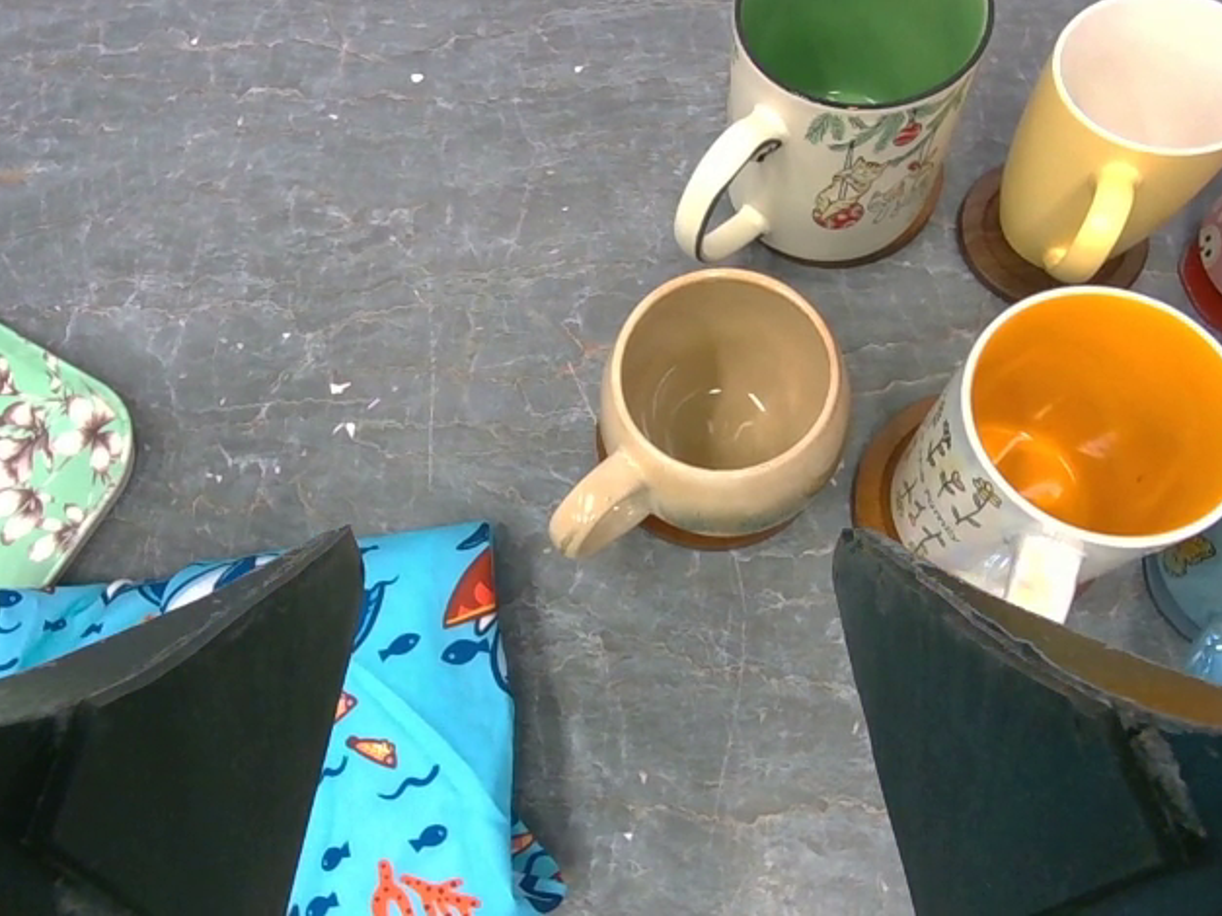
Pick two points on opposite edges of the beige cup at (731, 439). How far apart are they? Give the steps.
True size ≈ 9.0 cm
Edges: (603, 393), (830, 475)
Size in the image = √((830 − 603)² + (475 − 393)²) = 241 px
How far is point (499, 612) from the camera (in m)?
0.39
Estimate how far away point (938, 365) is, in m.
0.41
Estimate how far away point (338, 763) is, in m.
0.33
